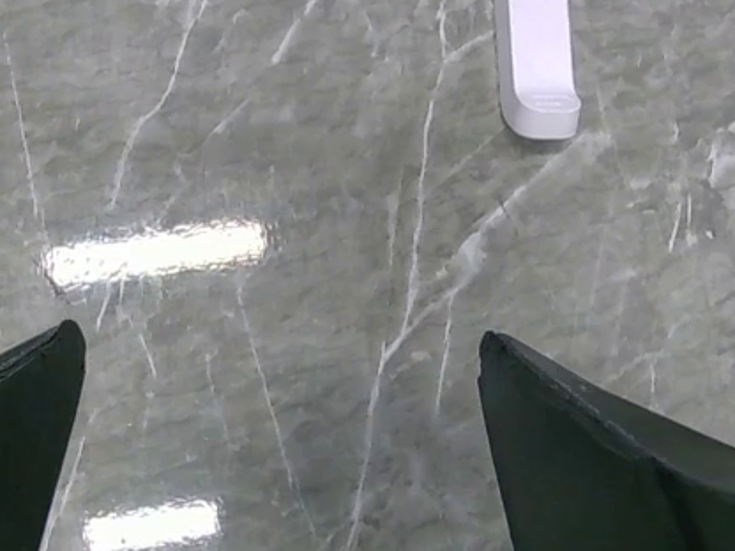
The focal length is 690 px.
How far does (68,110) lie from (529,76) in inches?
8.46

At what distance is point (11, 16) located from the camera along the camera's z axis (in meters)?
0.309

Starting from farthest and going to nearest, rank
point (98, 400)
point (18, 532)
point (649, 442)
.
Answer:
point (98, 400)
point (18, 532)
point (649, 442)

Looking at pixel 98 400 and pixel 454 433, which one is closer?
pixel 98 400

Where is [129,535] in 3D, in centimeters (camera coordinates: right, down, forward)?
(-10.7, 11.7, 30.4)

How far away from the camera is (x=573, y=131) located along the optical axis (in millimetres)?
321

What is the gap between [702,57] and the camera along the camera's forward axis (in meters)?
0.360

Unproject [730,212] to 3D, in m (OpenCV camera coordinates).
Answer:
(0.179, -0.031, 0.357)

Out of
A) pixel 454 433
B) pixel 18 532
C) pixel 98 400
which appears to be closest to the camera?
pixel 18 532

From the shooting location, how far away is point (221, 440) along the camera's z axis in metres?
0.313

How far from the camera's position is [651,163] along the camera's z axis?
0.352m

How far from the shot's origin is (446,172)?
336 mm

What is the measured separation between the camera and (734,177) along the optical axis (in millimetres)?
358

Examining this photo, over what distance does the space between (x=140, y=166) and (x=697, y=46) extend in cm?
28.3

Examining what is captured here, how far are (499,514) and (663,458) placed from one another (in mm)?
263

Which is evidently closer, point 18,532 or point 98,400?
point 18,532

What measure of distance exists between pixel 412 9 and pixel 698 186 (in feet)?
0.546

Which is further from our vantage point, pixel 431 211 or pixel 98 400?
pixel 431 211

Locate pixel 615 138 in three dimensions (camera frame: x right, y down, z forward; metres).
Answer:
(0.122, -0.068, 0.350)

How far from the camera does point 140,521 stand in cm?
30.5

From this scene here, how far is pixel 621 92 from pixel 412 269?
0.454 ft

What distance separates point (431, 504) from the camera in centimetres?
32.6

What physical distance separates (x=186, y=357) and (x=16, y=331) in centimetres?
7.8
